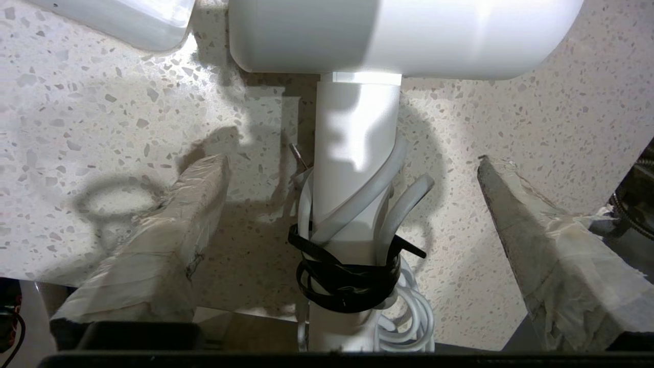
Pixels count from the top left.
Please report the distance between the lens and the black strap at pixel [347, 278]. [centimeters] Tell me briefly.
From the viewpoint of this photo, the black strap at pixel [347, 278] is 13.5cm away.
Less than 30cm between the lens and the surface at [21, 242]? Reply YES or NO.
YES
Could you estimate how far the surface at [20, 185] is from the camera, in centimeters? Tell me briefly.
In this image, the depth of the surface at [20, 185] is roughly 14.3cm.
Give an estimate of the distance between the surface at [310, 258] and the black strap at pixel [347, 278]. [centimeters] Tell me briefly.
The distance from the surface at [310, 258] to the black strap at pixel [347, 278] is 1.7cm.
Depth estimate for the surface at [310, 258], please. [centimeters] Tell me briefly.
The depth of the surface at [310, 258] is 13.6cm.
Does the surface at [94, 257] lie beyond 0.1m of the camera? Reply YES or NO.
YES
